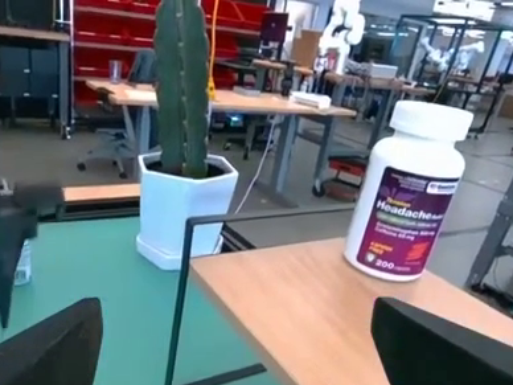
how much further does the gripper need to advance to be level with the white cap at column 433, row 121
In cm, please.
Roughly 20.2 cm ahead of the tips.
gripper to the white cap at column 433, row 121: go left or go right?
Looks like right.
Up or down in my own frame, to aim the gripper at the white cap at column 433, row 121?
It's up.
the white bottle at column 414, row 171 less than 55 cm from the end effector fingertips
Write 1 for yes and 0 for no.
1
